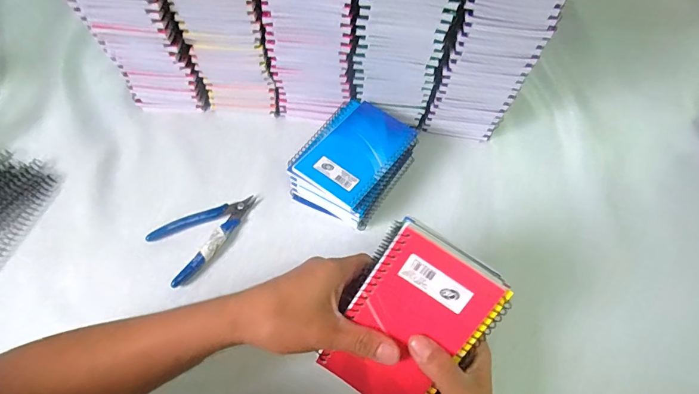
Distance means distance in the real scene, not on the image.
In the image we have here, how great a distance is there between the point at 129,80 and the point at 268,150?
189 mm

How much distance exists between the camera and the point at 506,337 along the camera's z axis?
1.311 ft

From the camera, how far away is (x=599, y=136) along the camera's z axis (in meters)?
0.538

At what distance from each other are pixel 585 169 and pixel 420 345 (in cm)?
36.2

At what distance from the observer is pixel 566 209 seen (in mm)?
472

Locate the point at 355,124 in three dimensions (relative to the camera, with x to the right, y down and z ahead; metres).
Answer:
(0.007, -0.085, 0.465)

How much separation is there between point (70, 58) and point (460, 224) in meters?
0.577

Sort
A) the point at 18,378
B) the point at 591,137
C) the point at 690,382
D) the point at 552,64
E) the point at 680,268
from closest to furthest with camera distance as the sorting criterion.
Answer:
the point at 18,378, the point at 690,382, the point at 680,268, the point at 591,137, the point at 552,64

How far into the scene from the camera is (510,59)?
42.2cm

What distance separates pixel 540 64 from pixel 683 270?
1.089 feet

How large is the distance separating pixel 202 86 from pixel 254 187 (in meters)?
0.147

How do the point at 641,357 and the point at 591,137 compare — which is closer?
the point at 641,357

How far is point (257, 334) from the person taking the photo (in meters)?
0.283

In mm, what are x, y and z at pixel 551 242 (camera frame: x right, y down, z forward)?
(231, 52, 451)

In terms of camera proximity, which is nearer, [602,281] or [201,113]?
[602,281]

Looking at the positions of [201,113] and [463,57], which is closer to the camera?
[463,57]

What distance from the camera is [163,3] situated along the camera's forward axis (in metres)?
0.394

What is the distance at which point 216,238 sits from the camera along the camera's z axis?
0.431m

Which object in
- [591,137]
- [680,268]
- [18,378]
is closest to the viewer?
[18,378]

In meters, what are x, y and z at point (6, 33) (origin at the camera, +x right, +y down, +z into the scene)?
(-0.486, -0.232, 0.561)

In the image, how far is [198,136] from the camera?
1.682 ft

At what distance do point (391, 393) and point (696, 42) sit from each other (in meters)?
0.768

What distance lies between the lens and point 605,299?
0.423 metres
